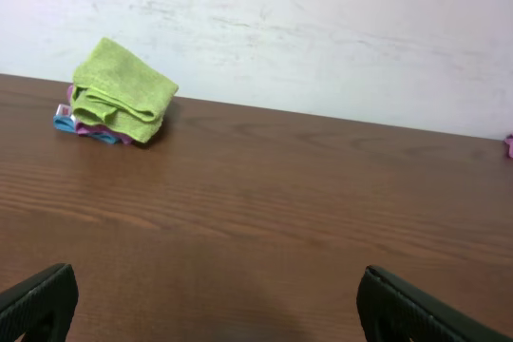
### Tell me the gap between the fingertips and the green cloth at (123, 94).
It measures 35.9 centimeters.

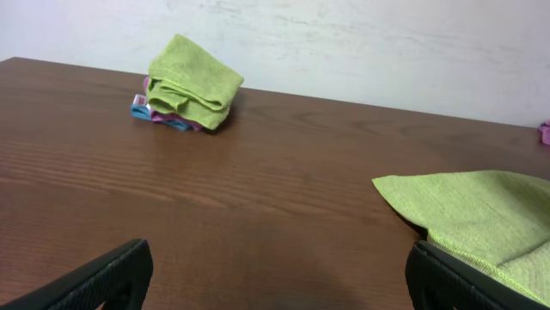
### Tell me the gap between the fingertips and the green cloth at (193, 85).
It measures 35.9 centimeters.

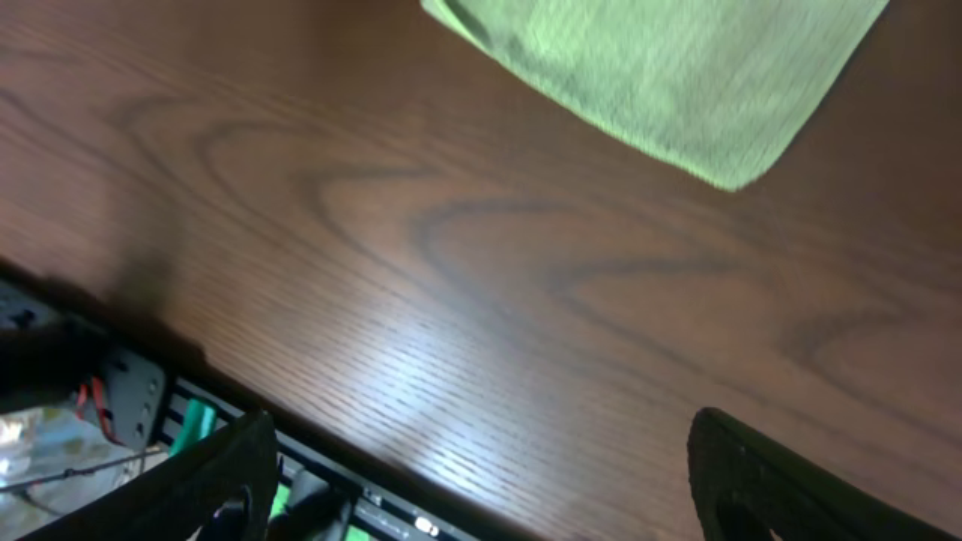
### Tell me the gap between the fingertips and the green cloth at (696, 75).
It measures 27.5 centimeters.

